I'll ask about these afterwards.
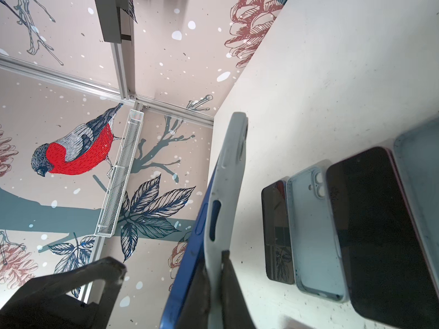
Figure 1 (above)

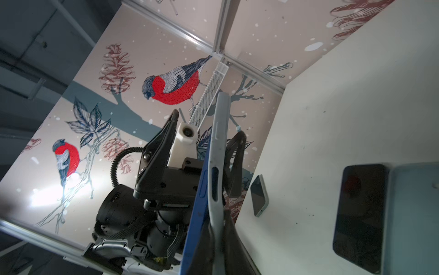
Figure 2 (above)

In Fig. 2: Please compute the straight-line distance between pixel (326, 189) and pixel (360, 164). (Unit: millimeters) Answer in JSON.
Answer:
{"value_mm": 81}
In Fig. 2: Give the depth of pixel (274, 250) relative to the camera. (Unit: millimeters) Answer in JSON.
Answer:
{"value_mm": 390}
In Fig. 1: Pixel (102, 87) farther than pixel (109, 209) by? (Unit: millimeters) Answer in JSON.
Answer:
{"value_mm": 122}
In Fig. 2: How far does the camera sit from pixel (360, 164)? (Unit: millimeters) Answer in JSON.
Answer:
{"value_mm": 285}
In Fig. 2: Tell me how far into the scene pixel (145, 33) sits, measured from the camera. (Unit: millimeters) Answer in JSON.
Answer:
{"value_mm": 787}
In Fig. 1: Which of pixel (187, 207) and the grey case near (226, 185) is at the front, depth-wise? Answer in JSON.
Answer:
{"value": "grey case near (226, 185)"}
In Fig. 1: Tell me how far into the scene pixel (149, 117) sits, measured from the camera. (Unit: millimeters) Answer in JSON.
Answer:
{"value_mm": 853}
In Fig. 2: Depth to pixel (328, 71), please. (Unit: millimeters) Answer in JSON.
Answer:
{"value_mm": 511}
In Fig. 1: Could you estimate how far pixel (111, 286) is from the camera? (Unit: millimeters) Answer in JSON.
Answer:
{"value_mm": 123}
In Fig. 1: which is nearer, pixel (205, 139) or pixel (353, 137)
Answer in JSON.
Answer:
{"value": "pixel (353, 137)"}
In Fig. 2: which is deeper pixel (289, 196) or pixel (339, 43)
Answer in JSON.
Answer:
{"value": "pixel (339, 43)"}
